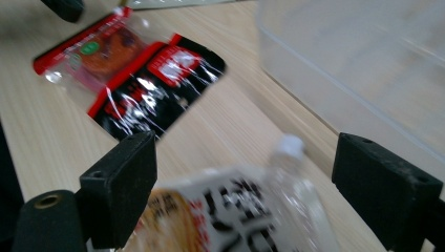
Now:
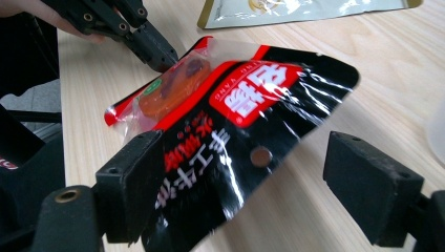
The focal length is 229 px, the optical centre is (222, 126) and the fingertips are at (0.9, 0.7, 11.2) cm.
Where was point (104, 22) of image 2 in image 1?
out of view
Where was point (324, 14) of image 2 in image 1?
[210, 1]
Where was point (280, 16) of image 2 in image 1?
[182, 2]
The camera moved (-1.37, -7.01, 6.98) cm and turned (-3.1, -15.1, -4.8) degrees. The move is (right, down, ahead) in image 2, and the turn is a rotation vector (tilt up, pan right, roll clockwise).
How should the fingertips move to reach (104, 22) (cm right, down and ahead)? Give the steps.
Same point in image 1: out of view, so can't triangulate
Depth by eye ≈ 16.3 cm
Right of the camera = (x - centre x) * depth / focal length = (104 - 222) * 16.3 / 229 = -8.4 cm
Down from the camera = (y - centre y) * depth / focal length = (22 - 126) * 16.3 / 229 = -7.4 cm
From the fingertips = (right, down, depth) - fingertips = (-8.4, -7.4, 16.3) - (0.9, 0.7, 11.2) = (-9.3, -8.1, 5.1) cm
Between the fingers? no
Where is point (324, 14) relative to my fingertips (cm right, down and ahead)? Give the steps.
Same point in image 1: (210, 1)
Lens distortion: small
With the camera's turn undone = (210, 1) rotated by (3.1, 15.1, 4.8) degrees = (284, -17)
Disparity in x = 284 - 324 = -40 px
Pixels from centre = 284 - 222 = 62 px
Depth = (focal length * move right - pixels from centre * move ahead) / disparity = (229 * (-1.37) - 62 * 6.98) / (-40) = (-313.73 - 432.76) / (-40) = -746.49 / (-40) = 18.7 cm
Right of the camera ≈ 8.5 cm
Down from the camera ≈ -9.2 cm
From the fingertips = (right, down, depth) - fingertips = (8.5, -9.2, 18.7) - (0.9, 0.7, 11.2) = (7.6, -9.9, 7.5) cm
Between the fingers? no
